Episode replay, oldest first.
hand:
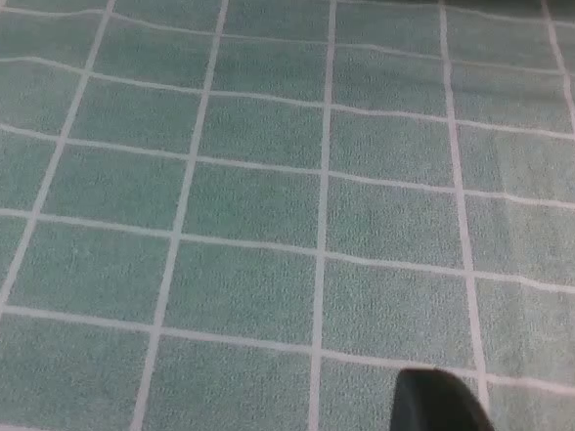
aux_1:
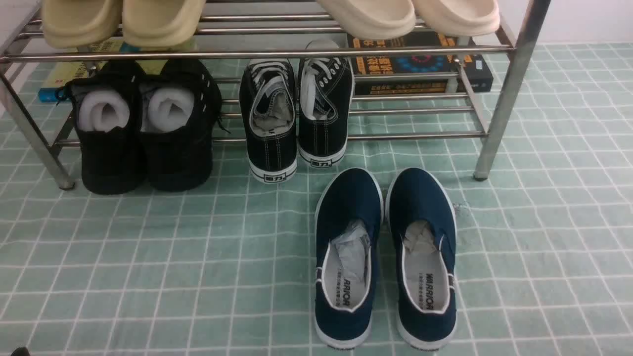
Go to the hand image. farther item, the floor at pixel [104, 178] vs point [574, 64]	Point [574, 64]
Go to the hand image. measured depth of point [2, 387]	10 inches
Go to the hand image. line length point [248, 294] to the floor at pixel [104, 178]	3 inches
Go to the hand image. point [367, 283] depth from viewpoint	11 inches
